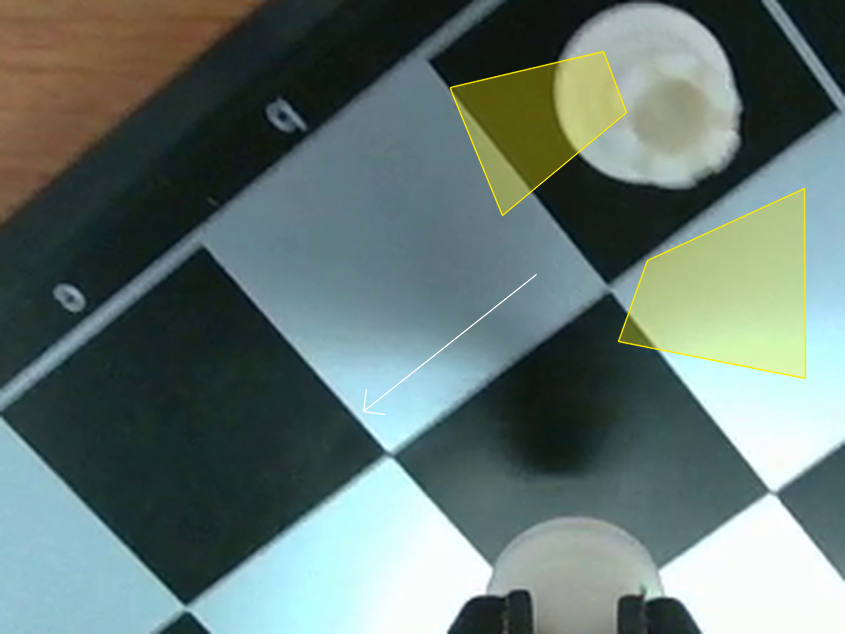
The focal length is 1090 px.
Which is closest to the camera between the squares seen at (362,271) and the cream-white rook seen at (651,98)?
The cream-white rook.
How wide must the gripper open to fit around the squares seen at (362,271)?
1.2in.
